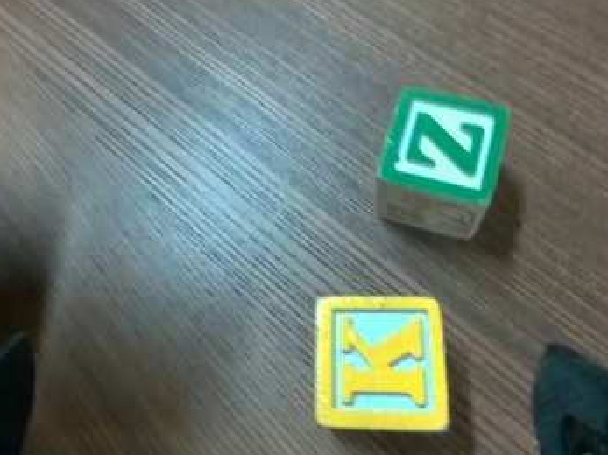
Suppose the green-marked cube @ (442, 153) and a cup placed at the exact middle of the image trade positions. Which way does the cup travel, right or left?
Right.

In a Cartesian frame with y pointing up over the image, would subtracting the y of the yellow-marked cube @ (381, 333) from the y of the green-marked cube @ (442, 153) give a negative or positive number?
Positive.

